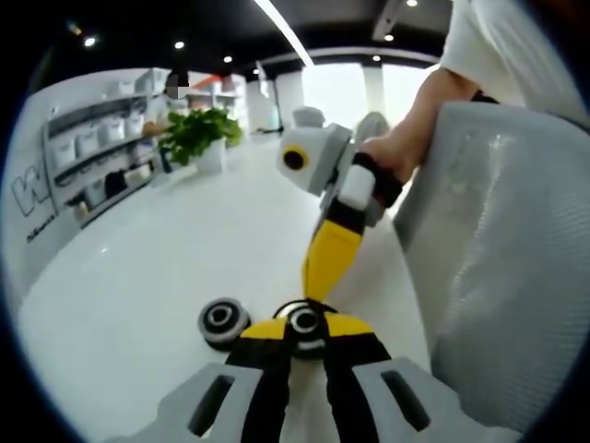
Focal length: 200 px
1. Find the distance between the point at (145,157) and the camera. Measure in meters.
Looks like 2.00 meters.
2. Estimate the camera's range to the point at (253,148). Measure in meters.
Approximately 1.32 meters.
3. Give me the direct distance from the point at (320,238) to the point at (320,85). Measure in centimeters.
Just about 536 centimeters.
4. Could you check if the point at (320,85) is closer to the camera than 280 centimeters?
No.
